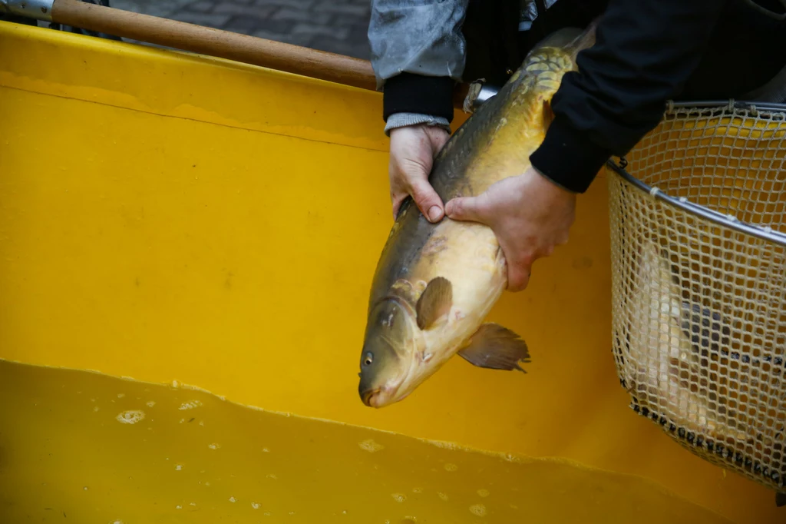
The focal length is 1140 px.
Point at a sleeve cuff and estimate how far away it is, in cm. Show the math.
Location: (568, 157)
Edge pixels: (543, 140), (596, 175)
Size in pixels = sqrt((596 - 543)^2 + (175 - 140)^2) = 64 px
True size: about 7.6 cm
Depth = focal length * true size / size in pixels = 1140 * 7.6 / 64 = 135.4 cm
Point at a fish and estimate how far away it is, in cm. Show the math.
Location: (453, 252)
Edge pixels: (384, 406), (563, 28)
Size in pixels = sqrt((563 - 384)^2 + (406 - 28)^2) = 418 px
True size: about 52.8 cm
Depth = focal length * true size / size in pixels = 1140 * 52.8 / 418 = 144.0 cm
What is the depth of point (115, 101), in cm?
184.4
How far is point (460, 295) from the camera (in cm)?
142.7
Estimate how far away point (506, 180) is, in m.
1.417
